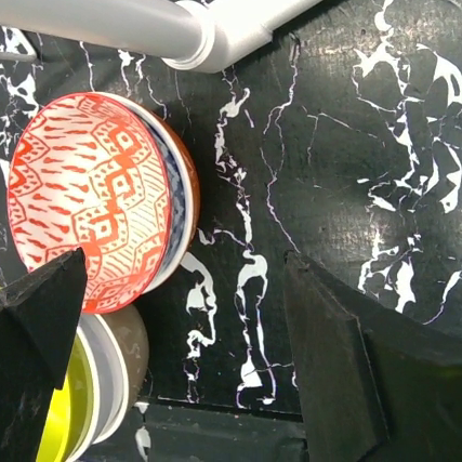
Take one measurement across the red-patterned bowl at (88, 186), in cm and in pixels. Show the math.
Actual size ~ 11.7 cm
Opposite edges: (89, 93), (89, 312)
Size in pixels = 312 - 93 = 219 px
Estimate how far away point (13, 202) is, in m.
0.279
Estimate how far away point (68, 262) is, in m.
0.134
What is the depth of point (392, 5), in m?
0.235
